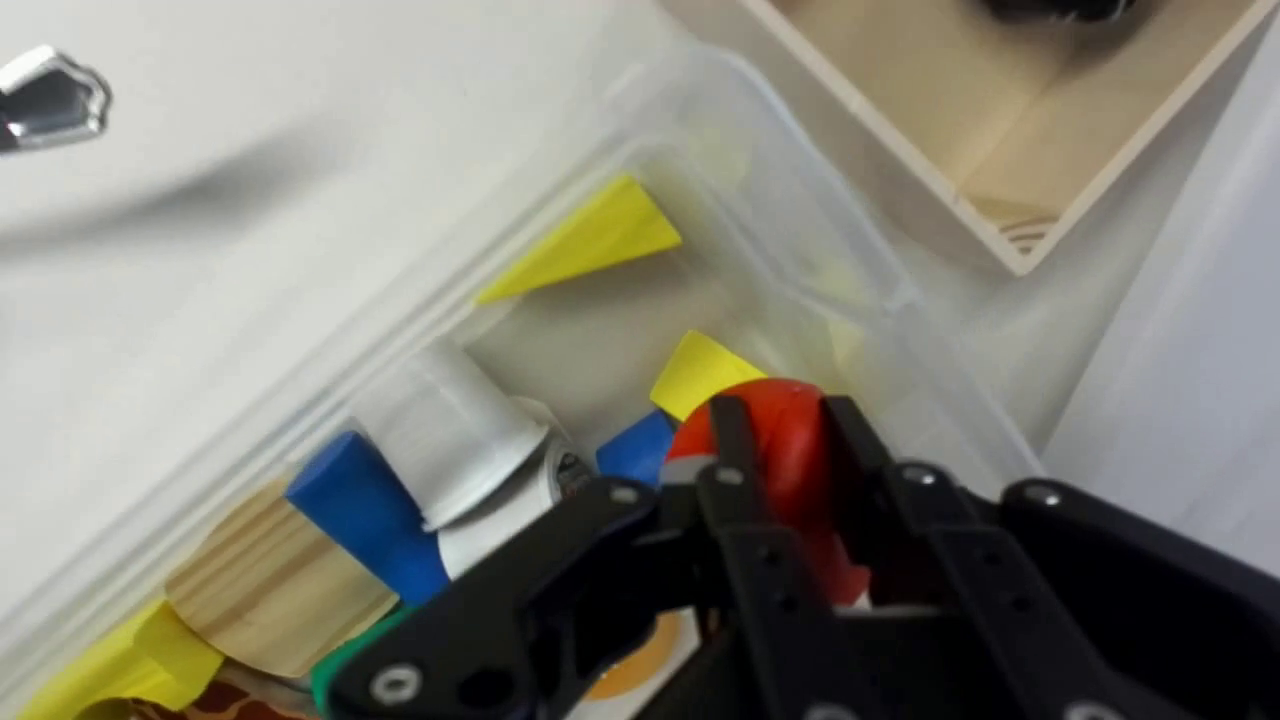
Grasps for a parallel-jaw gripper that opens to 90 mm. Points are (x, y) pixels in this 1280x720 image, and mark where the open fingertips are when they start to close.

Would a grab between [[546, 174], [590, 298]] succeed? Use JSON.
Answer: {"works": true}

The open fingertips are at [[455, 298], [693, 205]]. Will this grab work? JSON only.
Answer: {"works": false, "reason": "blocked"}

